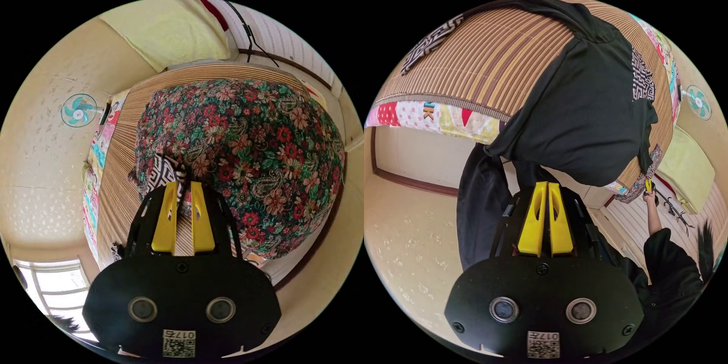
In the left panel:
the surface at column 196, row 176 depth: 20.1 centimetres
the surface at column 167, row 130 z distance from camera: 24.5 centimetres
point-to-point distance the surface at column 151, row 144–the surface at column 182, row 170: 14.9 centimetres
depth of the surface at column 151, row 144: 29.0 centimetres
the surface at column 182, row 170 depth from viewpoint: 21.3 centimetres
the surface at column 179, row 117 z-depth: 21.7 centimetres
sensor-to-surface at column 173, row 123 distance: 23.1 centimetres
3D dist the surface at column 167, row 130 to the surface at column 167, row 108: 6.5 centimetres
